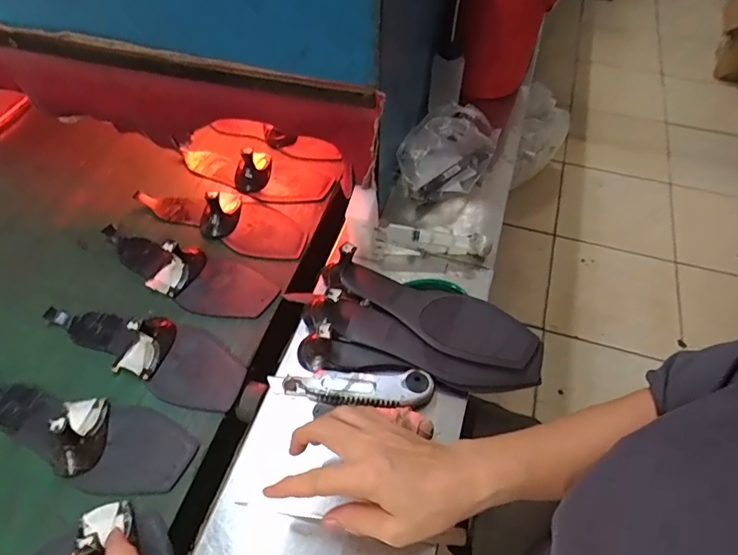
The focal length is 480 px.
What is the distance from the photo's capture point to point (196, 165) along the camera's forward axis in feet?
2.388

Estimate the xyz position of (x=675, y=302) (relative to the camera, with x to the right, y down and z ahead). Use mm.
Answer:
(1015, 84, 1602)

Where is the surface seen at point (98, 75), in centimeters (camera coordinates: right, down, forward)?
(-30.7, -22.9, 54.9)

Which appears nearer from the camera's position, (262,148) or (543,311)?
(262,148)

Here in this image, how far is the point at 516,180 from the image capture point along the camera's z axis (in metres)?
1.775

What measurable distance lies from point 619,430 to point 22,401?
22.69 inches

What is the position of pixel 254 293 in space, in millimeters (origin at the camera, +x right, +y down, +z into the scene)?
(-138, 19, 584)

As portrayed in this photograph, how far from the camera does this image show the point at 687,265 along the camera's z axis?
1.697 metres

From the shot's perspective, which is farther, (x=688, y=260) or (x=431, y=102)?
(x=688, y=260)

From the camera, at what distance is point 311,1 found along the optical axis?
437mm

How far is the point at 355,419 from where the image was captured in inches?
15.69

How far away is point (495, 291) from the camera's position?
5.288ft

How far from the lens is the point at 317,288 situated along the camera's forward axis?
1.937ft

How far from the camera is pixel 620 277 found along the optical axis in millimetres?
1664

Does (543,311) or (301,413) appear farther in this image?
(543,311)

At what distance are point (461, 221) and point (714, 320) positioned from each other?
133.3 centimetres

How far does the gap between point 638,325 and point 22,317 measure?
5.235 feet

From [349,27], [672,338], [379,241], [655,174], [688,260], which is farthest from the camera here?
[655,174]

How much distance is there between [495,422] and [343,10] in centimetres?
44.3

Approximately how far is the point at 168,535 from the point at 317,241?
2.456 ft

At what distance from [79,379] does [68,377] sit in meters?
0.014

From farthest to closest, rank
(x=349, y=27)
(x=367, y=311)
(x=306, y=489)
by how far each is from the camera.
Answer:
(x=367, y=311)
(x=349, y=27)
(x=306, y=489)

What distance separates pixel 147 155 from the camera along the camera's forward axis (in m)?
0.707
